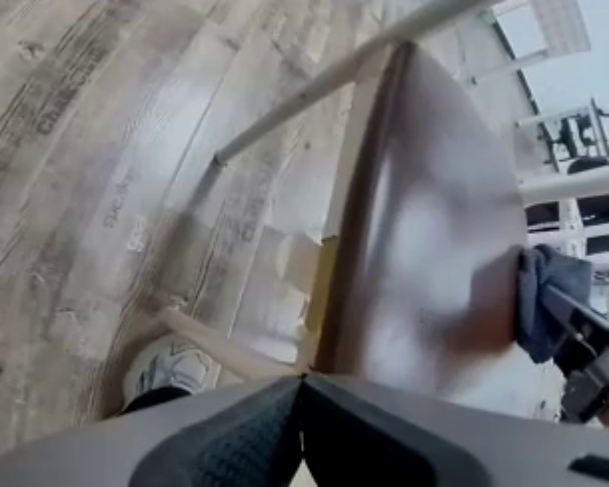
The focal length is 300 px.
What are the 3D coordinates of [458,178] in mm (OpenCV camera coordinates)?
(130, -54, 236)

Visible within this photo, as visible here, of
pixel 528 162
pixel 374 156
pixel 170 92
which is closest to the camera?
pixel 374 156

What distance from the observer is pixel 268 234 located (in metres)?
0.608

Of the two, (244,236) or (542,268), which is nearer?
(542,268)

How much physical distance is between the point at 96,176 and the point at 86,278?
0.521ft

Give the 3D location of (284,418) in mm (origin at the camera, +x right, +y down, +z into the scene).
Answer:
(-7, 59, 94)

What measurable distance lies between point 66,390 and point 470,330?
0.530 meters

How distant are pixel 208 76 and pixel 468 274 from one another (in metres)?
0.575

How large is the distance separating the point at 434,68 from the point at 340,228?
0.621ft

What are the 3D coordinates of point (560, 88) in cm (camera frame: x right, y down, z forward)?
(306.8, -182.9, 273.2)

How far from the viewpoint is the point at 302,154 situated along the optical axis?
67.8 cm

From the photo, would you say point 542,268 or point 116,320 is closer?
point 542,268

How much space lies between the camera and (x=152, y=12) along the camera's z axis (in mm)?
464

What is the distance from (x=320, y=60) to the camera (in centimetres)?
74.5

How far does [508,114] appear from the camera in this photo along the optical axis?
85.23 inches

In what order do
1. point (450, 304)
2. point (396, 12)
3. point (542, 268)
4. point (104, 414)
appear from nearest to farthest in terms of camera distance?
point (450, 304)
point (542, 268)
point (104, 414)
point (396, 12)

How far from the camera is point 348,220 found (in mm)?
169

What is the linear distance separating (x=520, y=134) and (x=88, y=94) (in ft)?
10.536

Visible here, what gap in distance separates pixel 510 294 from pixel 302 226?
0.443m

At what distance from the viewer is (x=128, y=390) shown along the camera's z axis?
0.401 m

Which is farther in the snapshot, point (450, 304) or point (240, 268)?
point (240, 268)

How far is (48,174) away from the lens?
363 mm

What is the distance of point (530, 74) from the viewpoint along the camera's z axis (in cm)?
280.8
